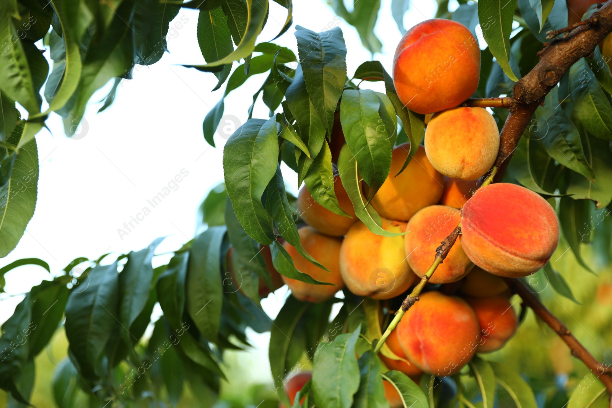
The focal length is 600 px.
<question>Looking at this photo, what's the depth of the peach located at (x=508, y=230)?</question>
<answer>43.1 centimetres</answer>
<question>Looking at this photo, what's the depth of the green leaf located at (x=251, y=175)?</question>
<answer>43.8 centimetres</answer>
<question>Looking at this photo, what's the depth of the spot at (x=443, y=339)?</question>
<answer>49.9 centimetres</answer>
<question>Looking at this photo, what's the depth of the spot at (x=313, y=236)?</question>
<answer>57.8 centimetres</answer>
<question>Looking at this photo, what's the depth of the spot at (x=463, y=95)?</question>
<answer>46.4 centimetres</answer>
<question>Looking at this photo, what's the depth of the spot at (x=524, y=259)?</question>
<answer>42.7 centimetres</answer>
<question>How far is the green leaf located at (x=251, y=175) located from the peach located at (x=508, y=230)?</question>
<answer>19.1 centimetres</answer>
<question>distance from the spot at (x=313, y=236) to the spot at (x=463, y=95)?</question>
<answer>19.9 centimetres</answer>
